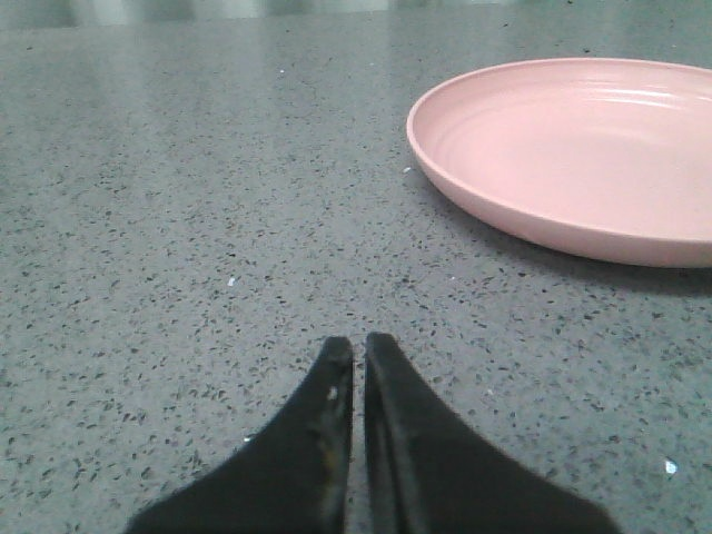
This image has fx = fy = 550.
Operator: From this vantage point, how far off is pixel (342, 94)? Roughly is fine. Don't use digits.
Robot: Four hundred three millimetres.
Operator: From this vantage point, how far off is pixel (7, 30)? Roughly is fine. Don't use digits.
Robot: Six hundred nineteen millimetres.
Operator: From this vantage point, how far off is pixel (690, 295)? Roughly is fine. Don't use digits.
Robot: Two hundred three millimetres.
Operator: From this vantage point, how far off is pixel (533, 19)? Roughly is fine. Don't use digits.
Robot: Five hundred sixty-nine millimetres.
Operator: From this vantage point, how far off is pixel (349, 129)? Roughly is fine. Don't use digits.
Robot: Three hundred forty-six millimetres.
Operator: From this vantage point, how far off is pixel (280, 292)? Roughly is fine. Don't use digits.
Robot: Two hundred fourteen millimetres.
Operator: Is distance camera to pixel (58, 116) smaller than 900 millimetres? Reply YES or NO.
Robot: YES.
